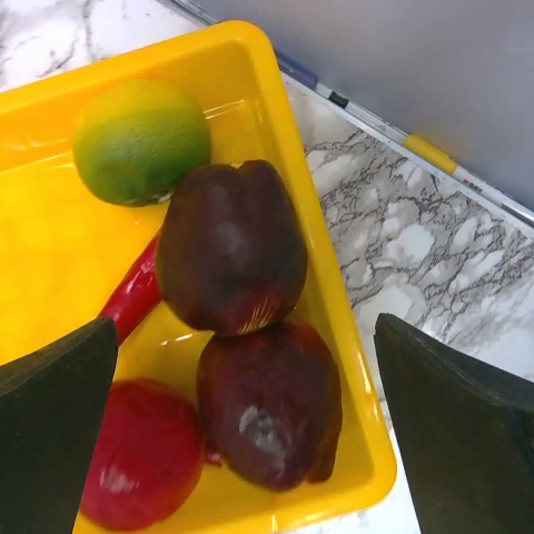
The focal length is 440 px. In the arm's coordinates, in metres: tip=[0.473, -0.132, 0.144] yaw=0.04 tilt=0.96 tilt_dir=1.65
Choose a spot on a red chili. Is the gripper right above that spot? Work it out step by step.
Red chili: pixel (134, 299)
Spot straight below the gripper: (256, 321)
Offset right in the picture: about -0.074 m
Offset up in the picture: about 0.012 m
Picture right, in the arm's axes = (cos(yaw), sin(yaw)) = (cos(0.04), sin(0.04)) = (0.999, 0.040)
Picture up, in the arm's axes = (-sin(yaw), cos(yaw)) = (-0.040, 0.999)
Move = offset right * picture right + offset up * picture up = -0.074 * (0.999, 0.040) + 0.012 * (-0.040, 0.999) = (-0.074, 0.009) m
New position = tip + move = (0.473, -0.132) + (-0.074, 0.009) = (0.399, -0.123) m
Distance to move = sqrt((-0.074)^2 + 0.009^2) = 0.075 m
Lined up (within 0.02 m)? 0.075 >= 0.02, so no
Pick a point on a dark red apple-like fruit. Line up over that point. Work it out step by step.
Dark red apple-like fruit: pixel (230, 260)
Spot straight below the gripper: (256, 321)
Offset right in the picture: about -0.010 m
Offset up in the picture: about 0.026 m
Picture right, in the arm's axes = (cos(yaw), sin(yaw)) = (cos(0.04), sin(0.04)) = (0.999, 0.040)
Picture up, in the arm's axes = (-sin(yaw), cos(yaw)) = (-0.040, 0.999)
Move = offset right * picture right + offset up * picture up = -0.010 * (0.999, 0.040) + 0.026 * (-0.040, 0.999) = (-0.011, 0.026) m
New position = tip + move = (0.473, -0.132) + (-0.011, 0.026) = (0.462, -0.106) m
Distance to move = sqrt((-0.011)^2 + 0.026^2) = 0.028 m
Lined up to begin with (within 0.02 m)? 0.028 >= 0.02, so no
